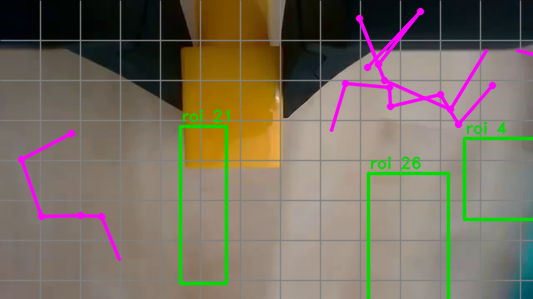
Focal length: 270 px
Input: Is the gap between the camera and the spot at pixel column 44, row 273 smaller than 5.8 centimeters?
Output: no
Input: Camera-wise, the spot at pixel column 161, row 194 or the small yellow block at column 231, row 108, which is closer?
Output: the small yellow block at column 231, row 108
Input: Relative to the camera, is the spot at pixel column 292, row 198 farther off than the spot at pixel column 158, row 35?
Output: yes
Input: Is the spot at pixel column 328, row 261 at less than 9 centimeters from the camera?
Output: no
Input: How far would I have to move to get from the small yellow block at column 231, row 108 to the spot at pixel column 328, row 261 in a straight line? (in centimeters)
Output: 11.6 centimeters
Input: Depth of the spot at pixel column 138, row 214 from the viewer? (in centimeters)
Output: 12.6 centimeters
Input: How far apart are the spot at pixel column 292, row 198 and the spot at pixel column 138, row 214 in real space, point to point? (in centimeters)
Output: 7.5 centimeters
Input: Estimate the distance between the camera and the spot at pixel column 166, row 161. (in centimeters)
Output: 12.4 centimeters
